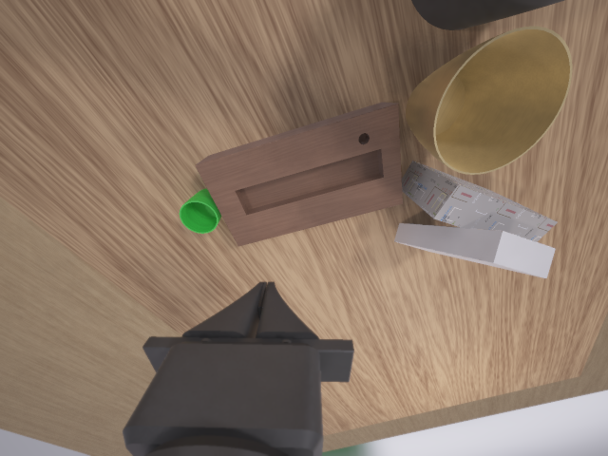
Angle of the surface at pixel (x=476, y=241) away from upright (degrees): 0°
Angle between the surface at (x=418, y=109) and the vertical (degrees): 11°
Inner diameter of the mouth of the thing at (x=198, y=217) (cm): 3.8cm
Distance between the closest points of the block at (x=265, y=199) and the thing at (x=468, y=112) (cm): 1.3cm
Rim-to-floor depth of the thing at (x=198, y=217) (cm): 3.5cm
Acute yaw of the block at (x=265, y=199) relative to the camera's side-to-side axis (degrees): 15°
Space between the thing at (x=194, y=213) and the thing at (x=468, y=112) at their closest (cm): 21.5cm
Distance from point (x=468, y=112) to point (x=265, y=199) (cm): 23.2cm
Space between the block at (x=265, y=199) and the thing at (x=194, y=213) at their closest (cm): 0.4cm
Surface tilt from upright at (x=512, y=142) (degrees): 8°
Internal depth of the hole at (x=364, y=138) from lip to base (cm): 1.2cm
